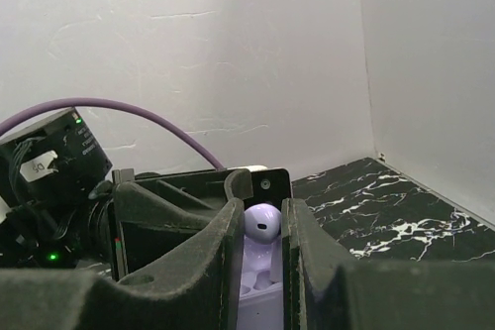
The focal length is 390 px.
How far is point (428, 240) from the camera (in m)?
0.516
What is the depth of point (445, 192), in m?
0.622
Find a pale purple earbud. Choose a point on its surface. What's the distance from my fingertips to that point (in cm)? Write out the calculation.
Where the fingertips would meet: at (264, 205), depth: about 14.9 cm
Pale purple earbud: at (261, 217), depth: about 14.5 cm
Forward = object depth - fingertip depth = 14.5 - 14.9 = -0.4 cm
Right of the fingertips: about -0.1 cm
Down from the fingertips: about 0.4 cm
Total distance = sqrt(forward^2 + right^2 + down^2) = sqrt((-0.4)^2 + (-0.1)^2 + 0.4^2) = 0.6 cm
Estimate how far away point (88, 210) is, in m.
0.280
